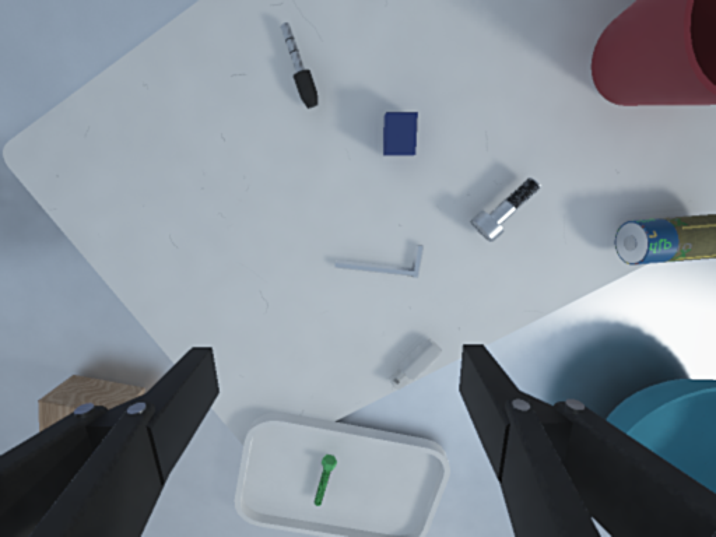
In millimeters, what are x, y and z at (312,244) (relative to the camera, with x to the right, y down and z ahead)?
(-36, -19, 268)

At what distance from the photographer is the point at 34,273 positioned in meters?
0.28

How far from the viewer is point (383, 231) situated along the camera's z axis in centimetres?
26.5

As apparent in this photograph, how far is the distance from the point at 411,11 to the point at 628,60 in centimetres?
13.3

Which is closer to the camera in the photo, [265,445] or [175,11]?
[175,11]

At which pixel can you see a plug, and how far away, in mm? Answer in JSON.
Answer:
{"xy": [416, 364], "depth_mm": 285}

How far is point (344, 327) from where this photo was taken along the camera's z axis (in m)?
0.29

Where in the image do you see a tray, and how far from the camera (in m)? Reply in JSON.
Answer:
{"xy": [360, 484], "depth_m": 0.332}

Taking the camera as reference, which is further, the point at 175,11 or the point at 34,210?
the point at 34,210

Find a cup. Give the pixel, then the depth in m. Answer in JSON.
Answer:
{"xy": [659, 55], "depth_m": 0.174}

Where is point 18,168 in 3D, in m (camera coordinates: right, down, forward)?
(-0.248, -0.073, 0.250)

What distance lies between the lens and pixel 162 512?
13.64 inches

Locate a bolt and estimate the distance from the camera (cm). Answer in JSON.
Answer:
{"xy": [504, 210], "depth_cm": 24.5}

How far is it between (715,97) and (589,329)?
188 mm

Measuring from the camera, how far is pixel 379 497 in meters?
0.34

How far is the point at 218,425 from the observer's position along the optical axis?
0.32 m

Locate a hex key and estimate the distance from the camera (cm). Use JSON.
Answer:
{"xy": [386, 269], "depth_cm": 26.8}

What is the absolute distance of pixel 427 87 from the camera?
0.24 m

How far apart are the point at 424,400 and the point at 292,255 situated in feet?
0.58

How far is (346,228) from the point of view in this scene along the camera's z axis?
0.26m

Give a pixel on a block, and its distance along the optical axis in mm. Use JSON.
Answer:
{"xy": [400, 133], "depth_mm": 226}

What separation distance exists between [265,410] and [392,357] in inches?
4.98

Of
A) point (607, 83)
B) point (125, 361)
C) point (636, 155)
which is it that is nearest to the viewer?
point (607, 83)
